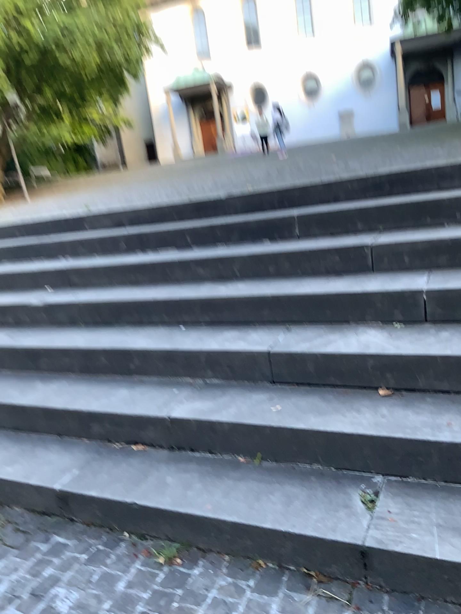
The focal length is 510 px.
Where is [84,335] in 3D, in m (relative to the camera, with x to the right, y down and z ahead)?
(-0.75, 0.18, 2.63)

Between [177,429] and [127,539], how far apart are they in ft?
1.42

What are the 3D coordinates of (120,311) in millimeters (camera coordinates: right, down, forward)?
(-587, 62, 2744)

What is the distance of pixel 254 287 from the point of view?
2549 millimetres

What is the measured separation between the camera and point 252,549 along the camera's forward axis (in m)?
1.58

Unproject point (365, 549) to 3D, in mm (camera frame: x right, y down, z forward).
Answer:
(370, 680, 1396)

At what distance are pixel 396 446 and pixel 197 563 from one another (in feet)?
2.36

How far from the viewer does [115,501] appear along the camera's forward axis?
5.85ft

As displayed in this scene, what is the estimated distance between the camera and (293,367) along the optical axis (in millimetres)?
2080

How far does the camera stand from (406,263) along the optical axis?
234 centimetres

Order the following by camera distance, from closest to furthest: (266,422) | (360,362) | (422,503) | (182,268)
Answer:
1. (422,503)
2. (266,422)
3. (360,362)
4. (182,268)

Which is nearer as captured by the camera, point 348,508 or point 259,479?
point 348,508

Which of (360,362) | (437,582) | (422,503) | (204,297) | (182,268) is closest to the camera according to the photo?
(437,582)

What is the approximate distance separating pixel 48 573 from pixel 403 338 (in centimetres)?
147

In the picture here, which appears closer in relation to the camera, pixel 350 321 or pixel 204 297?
pixel 350 321

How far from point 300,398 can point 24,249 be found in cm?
263

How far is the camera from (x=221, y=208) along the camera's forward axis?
3.32 m

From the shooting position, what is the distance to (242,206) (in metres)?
3.26

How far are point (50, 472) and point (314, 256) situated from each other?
61.7 inches

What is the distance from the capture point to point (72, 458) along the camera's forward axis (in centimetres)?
204

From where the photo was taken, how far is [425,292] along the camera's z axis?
2121mm

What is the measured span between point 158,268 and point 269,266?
70cm

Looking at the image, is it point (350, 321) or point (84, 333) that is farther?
point (84, 333)
